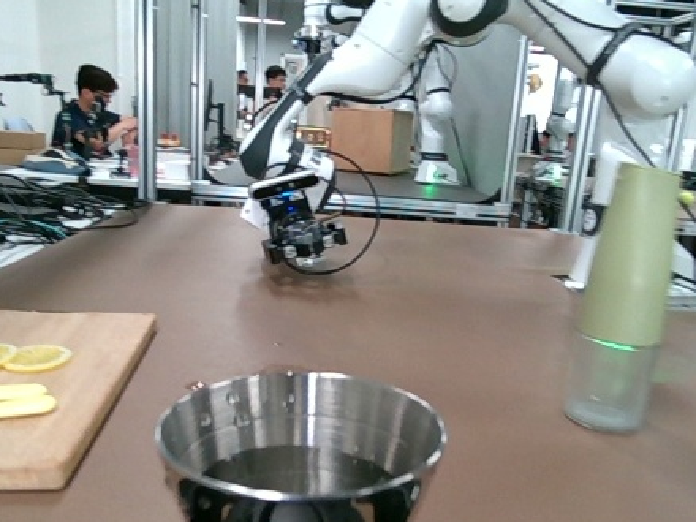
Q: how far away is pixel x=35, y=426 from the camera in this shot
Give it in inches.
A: Approx. 17.4 in.
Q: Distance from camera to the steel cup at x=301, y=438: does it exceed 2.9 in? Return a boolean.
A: True
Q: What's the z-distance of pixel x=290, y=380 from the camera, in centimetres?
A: Approx. 12.2 cm.
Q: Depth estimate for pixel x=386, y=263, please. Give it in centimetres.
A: Approx. 116.3 cm.
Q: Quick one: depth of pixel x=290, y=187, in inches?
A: Approx. 38.4 in.
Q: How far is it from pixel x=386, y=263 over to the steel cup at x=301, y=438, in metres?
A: Approx. 1.046 m.
